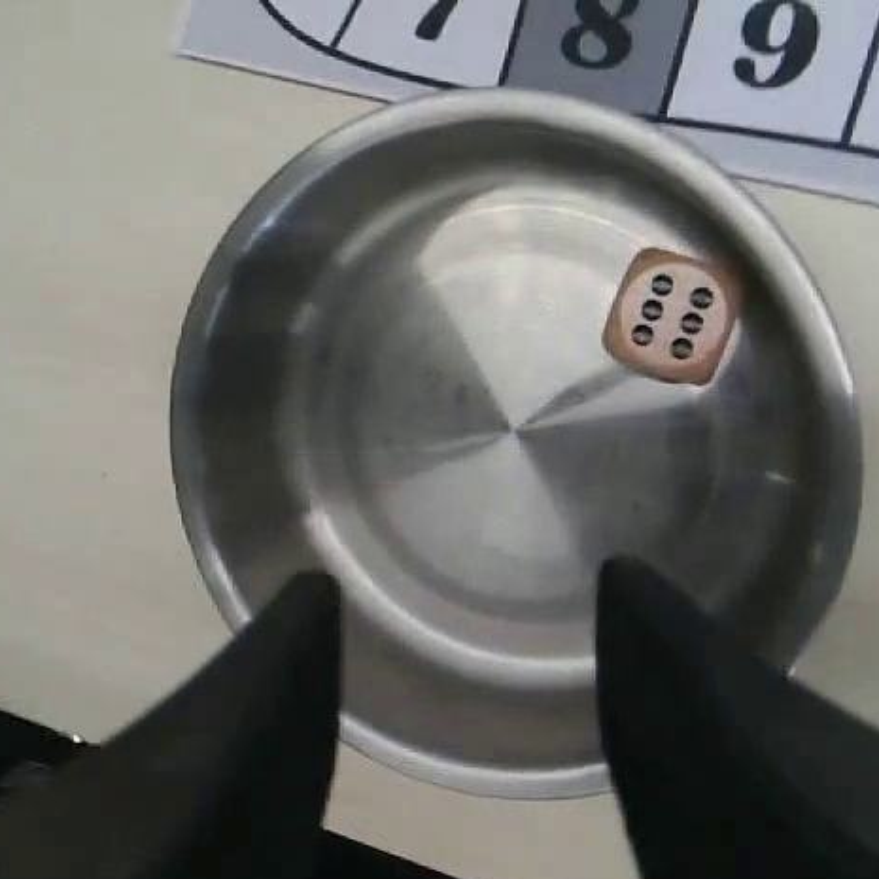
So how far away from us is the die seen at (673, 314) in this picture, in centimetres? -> ~22.8 centimetres
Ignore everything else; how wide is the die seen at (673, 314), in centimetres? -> ~2.9 centimetres
